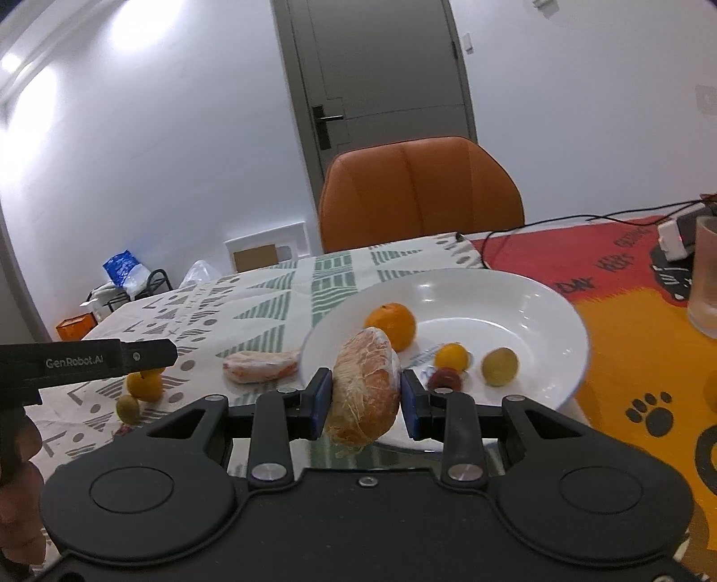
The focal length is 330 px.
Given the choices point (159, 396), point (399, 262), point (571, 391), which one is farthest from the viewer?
point (399, 262)

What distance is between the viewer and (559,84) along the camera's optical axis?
748mm

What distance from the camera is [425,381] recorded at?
23.7 cm

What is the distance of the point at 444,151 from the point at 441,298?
1.939 ft

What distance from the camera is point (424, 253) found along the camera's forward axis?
463mm

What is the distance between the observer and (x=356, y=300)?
12.01 inches

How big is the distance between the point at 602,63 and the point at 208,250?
1973 mm

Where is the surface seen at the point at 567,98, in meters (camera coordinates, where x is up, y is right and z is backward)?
(0.590, 0.594, -0.739)

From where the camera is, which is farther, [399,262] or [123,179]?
[123,179]

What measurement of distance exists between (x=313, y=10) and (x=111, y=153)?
142.2 centimetres

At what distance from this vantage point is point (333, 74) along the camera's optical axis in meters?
1.399

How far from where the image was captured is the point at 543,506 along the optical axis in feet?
0.141

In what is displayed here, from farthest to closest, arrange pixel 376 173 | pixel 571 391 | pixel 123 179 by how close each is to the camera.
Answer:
pixel 123 179, pixel 376 173, pixel 571 391

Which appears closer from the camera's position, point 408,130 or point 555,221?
point 555,221

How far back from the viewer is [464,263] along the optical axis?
404 millimetres

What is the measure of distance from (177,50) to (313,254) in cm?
146.0

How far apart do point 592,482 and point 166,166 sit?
2041 millimetres

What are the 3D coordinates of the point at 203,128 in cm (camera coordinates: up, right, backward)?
(89.4, -88.3, -146.2)

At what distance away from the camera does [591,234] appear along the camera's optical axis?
44.5 centimetres

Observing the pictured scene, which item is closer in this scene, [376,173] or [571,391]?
[571,391]

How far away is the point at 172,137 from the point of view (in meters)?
1.460

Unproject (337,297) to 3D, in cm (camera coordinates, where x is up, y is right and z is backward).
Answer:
(-0.3, -3.6, -38.8)

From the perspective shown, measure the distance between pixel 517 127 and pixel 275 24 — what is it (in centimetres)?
129.9
